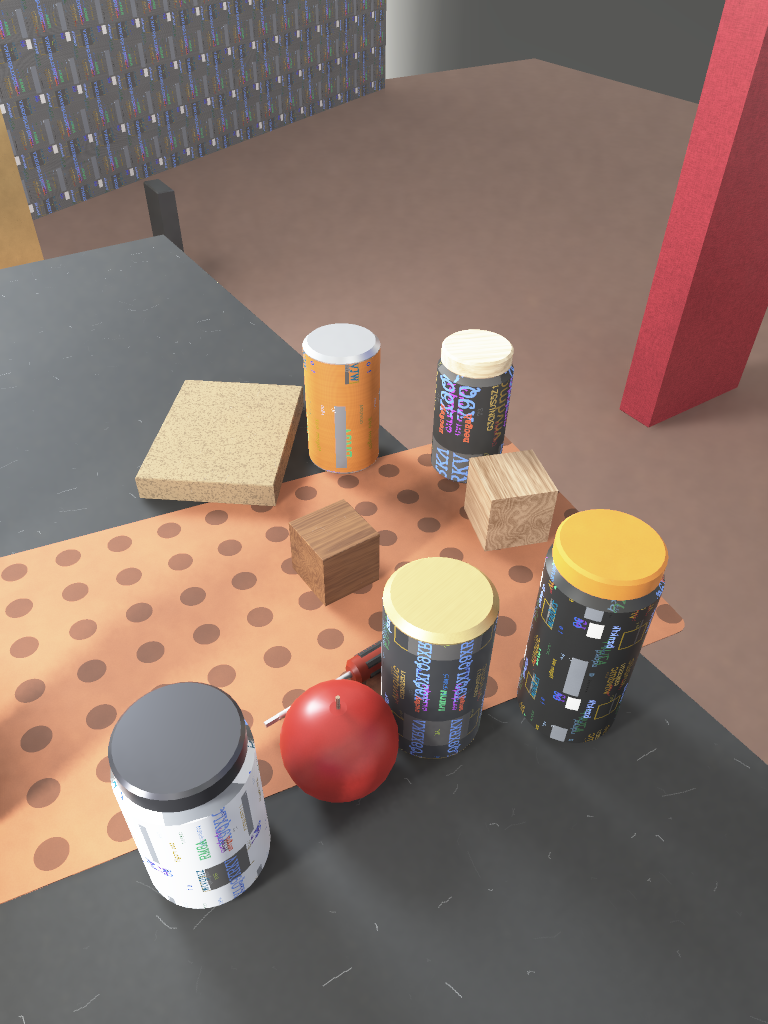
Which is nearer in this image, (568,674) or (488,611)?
(488,611)

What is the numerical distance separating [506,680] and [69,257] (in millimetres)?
875

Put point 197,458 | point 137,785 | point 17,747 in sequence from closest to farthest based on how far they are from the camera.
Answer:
point 137,785
point 17,747
point 197,458

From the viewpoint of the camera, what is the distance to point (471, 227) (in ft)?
10.668

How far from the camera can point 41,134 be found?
3.131 meters

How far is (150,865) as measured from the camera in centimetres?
39.2

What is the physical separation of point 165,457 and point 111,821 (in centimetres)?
32.6

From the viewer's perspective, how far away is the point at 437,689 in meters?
0.434

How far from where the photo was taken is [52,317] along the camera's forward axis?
3.038ft

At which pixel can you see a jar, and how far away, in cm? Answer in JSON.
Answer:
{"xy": [590, 622], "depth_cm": 41.7}

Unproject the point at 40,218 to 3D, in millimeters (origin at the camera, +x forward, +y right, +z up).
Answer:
(3254, -1461, 1249)

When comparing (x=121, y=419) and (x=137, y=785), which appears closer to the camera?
(x=137, y=785)

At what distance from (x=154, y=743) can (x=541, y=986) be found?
0.234 metres

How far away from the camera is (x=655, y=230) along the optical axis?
3258 mm

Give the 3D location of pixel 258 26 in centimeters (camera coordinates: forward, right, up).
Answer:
(391.8, -64.3, 248.7)

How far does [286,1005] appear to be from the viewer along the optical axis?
0.384 m

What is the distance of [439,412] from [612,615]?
298 mm

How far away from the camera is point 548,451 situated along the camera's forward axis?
2.064m
